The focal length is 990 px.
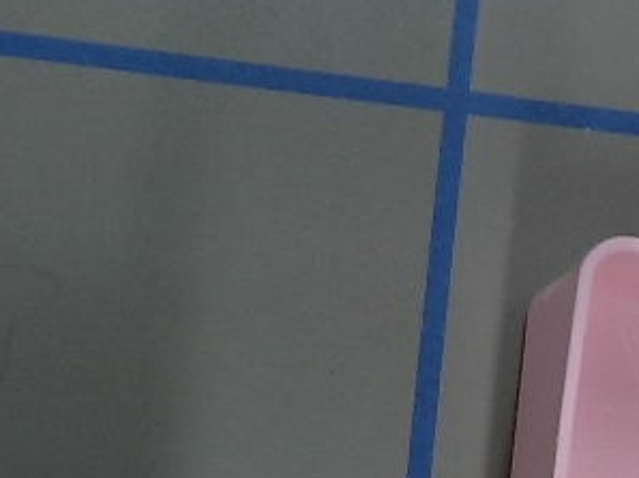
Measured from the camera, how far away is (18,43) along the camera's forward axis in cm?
41.4

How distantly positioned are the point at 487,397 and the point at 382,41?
155mm

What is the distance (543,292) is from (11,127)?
22.4cm

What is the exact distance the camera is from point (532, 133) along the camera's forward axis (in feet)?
1.37

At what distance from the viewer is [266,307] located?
1.332ft

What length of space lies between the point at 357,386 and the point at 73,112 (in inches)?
6.35

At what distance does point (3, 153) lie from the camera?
409 millimetres

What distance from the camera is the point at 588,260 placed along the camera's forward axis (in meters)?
0.31

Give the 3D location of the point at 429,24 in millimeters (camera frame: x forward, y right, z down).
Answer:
(420, 47, -91)

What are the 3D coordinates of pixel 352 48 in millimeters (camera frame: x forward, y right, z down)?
(418, 14, -80)

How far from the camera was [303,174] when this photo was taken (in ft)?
1.35

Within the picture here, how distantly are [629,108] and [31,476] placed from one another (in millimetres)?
290

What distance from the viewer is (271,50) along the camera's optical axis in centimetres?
41.7

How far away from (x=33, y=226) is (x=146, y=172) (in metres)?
0.05

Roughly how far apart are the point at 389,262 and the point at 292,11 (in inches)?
4.44

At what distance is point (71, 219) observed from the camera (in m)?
0.41

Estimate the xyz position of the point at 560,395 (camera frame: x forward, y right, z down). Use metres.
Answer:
(0.309, 0.076, 0.049)

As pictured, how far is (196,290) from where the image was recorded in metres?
0.41
